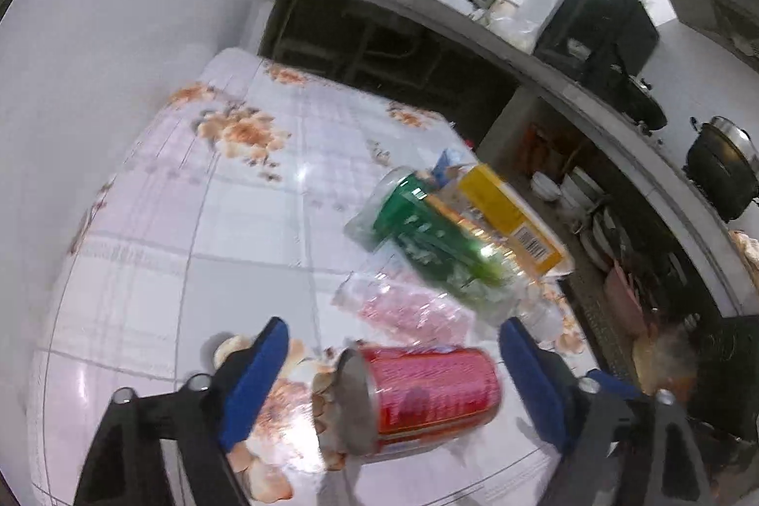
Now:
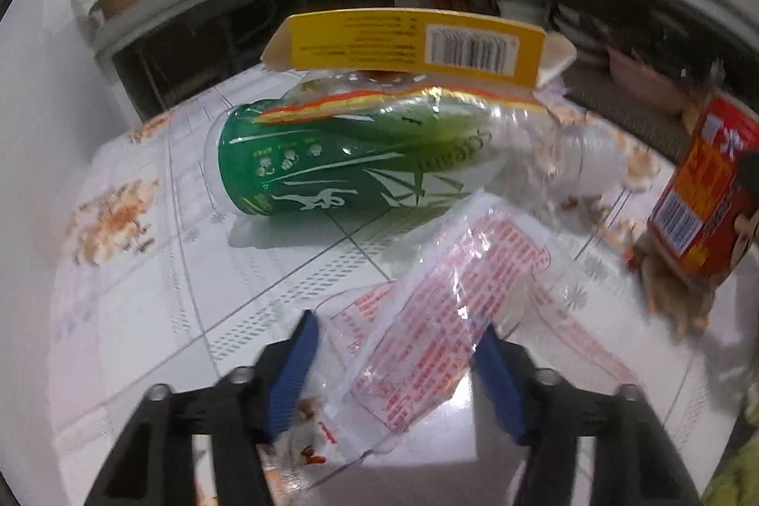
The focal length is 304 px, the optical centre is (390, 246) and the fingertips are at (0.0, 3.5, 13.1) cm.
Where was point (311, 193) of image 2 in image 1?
[417, 247]
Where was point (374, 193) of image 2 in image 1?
[445, 270]
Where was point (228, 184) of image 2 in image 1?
[384, 211]
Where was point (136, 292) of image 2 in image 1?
[255, 204]
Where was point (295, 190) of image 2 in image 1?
[413, 241]
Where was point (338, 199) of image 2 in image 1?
[425, 259]
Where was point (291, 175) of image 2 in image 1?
[418, 234]
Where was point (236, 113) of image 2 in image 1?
[414, 180]
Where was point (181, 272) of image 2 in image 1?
[302, 221]
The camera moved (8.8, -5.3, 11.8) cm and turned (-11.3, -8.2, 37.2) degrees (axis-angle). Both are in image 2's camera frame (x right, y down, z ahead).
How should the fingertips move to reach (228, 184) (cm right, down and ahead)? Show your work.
In image 1: (384, 211)
Lens distortion: too large to triangulate
Depth ≈ 14.1 cm
Right of the camera ≈ -8.6 cm
Down from the camera ≈ -3.2 cm
From the fingertips = (right, down, depth) - fingertips = (-8.6, -3.2, 14.1) - (0.0, 3.5, 13.1) = (-8.6, -6.7, 1.0) cm
Is that point where the fingertips would close? no
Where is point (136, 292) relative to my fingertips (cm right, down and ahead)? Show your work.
In image 1: (255, 204)
Lens distortion: too large to triangulate
Depth ≈ 17.5 cm
Right of the camera ≈ -20.1 cm
Down from the camera ≈ 3.7 cm
From the fingertips = (right, down, depth) - fingertips = (-20.1, 3.7, 17.5) - (0.0, 3.5, 13.1) = (-20.1, 0.2, 4.4) cm
Is that point where the fingertips would close? no
